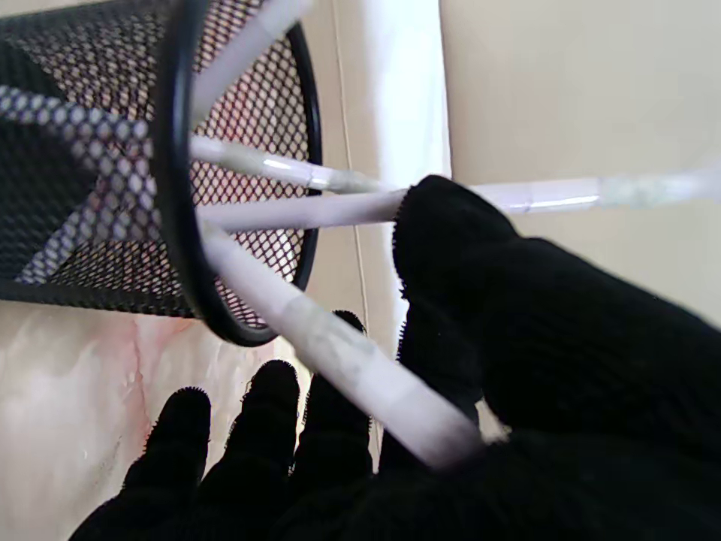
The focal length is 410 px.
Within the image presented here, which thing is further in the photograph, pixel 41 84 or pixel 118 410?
pixel 118 410

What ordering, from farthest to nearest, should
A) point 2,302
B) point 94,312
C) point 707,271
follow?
1. point 707,271
2. point 94,312
3. point 2,302

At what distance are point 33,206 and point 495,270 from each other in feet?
0.318

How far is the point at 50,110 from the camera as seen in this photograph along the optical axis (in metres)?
0.081

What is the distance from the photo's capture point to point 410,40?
0.315m

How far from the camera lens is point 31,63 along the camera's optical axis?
8.4 cm

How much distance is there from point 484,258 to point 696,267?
294 millimetres

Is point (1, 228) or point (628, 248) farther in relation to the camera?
point (628, 248)

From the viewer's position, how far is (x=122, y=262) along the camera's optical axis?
9.2 cm

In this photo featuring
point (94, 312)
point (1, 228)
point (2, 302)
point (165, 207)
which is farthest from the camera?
point (94, 312)

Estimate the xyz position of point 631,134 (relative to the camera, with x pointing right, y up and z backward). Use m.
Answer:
(0.184, 0.093, -0.293)

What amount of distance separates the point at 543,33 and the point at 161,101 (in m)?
0.327

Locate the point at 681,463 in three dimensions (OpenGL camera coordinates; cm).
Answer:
(3.7, -2.2, -5.0)

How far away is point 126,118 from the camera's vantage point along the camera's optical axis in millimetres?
79

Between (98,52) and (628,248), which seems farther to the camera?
(628,248)

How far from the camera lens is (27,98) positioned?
0.082 m

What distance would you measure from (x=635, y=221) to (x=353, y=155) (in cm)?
20.0

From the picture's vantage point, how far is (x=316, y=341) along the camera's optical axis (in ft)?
0.254

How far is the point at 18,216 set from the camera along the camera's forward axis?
0.087 m

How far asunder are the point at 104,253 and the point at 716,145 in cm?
35.4

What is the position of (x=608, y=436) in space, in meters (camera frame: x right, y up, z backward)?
(0.031, -0.021, -0.054)

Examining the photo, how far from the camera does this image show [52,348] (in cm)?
15.1

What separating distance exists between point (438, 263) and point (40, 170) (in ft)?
0.281
